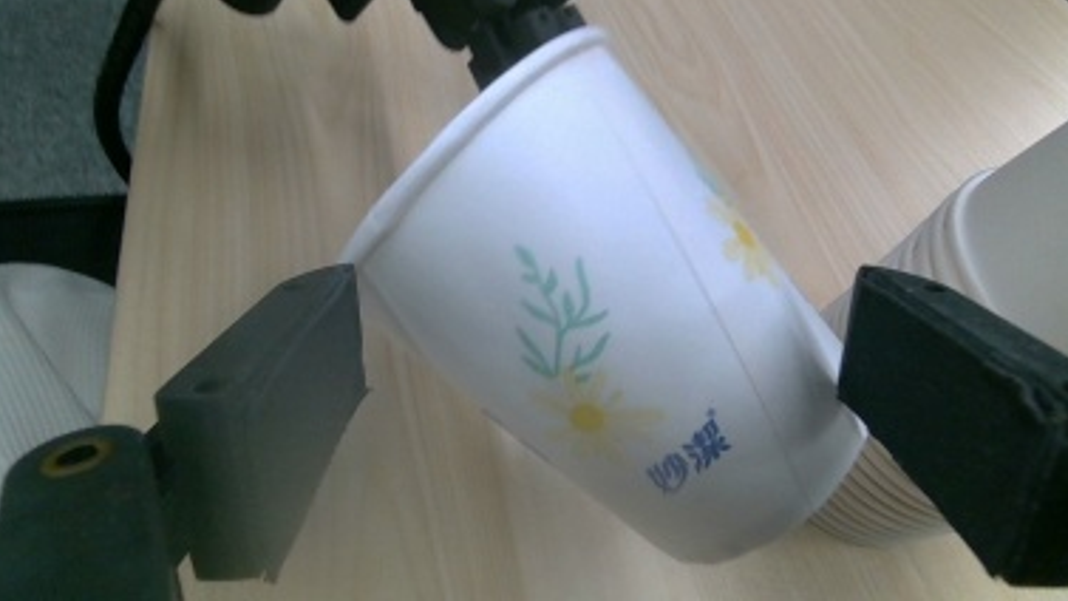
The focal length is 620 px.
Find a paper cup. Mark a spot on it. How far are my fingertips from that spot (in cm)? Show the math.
Where the fingertips would meet: pixel (594, 296), depth ≈ 11.2 cm
Paper cup: pixel (570, 270), depth ≈ 8.7 cm
Ahead = object depth - fingertip depth = 8.7 - 11.2 = -2.5 cm
Right of the fingertips ≈ -0.5 cm
Down from the fingertips ≈ -0.5 cm
Total distance = √(ahead² + right² + down²) = √((-2.5)² + (-0.5)² + (-0.5)²) = 2.6 cm
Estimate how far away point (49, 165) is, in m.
1.14
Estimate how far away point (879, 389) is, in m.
0.09
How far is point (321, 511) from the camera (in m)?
0.17
